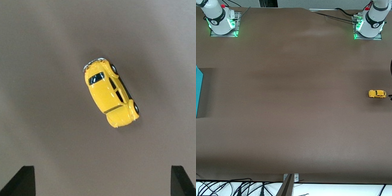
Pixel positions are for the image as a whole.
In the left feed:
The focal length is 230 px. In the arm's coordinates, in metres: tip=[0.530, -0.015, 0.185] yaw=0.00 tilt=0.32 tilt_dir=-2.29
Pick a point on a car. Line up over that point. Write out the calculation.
Car: pixel (110, 93)
Spot straight below the gripper: (138, 83)
Gap right in the image ≈ -0.035 m
Gap up in the image ≈ -0.005 m
Image right, in the arm's axes = (cos(yaw), sin(yaw)) = (cos(0.00), sin(0.00)) = (1.000, 0.000)
Image up, in the arm's axes = (-sin(yaw), cos(yaw)) = (0.000, 1.000)
Move = gap right × image right + gap up × image up = -0.035 × (1.000, 0.000) + (-0.005) × (0.000, 1.000) = (-0.035, -0.005) m
Goal = tip + move = (0.530, -0.015) + (-0.035, -0.005) = (0.495, -0.020) m
Distance to move = √((-0.035)² + (-0.005)²) = 0.035 m
Lined up before moving (within 0.02 m)? 0.035 ≥ 0.02, so no
